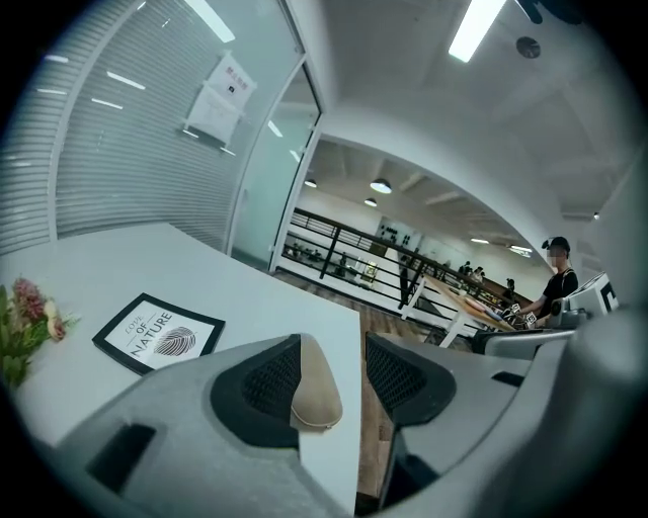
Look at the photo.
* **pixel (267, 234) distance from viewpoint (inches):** 71
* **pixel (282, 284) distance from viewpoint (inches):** 19
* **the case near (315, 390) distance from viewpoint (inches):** 7
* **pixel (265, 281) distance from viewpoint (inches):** 18
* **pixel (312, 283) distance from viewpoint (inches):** 90
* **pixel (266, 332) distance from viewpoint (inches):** 11
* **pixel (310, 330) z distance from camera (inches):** 13
